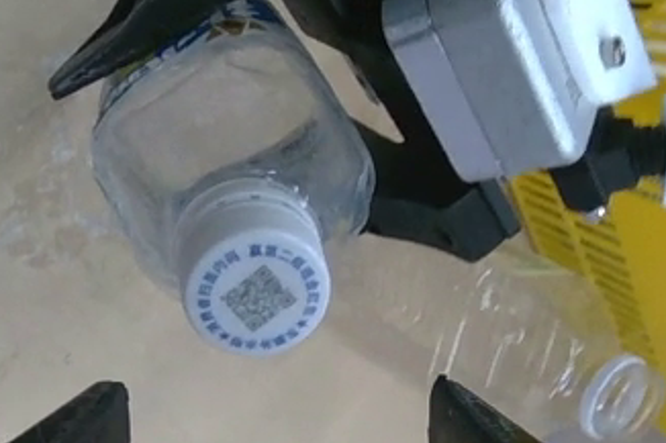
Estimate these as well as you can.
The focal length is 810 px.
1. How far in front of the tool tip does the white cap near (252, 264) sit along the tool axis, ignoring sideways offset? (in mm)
About 24 mm
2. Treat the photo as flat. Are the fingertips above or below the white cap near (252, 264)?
Below
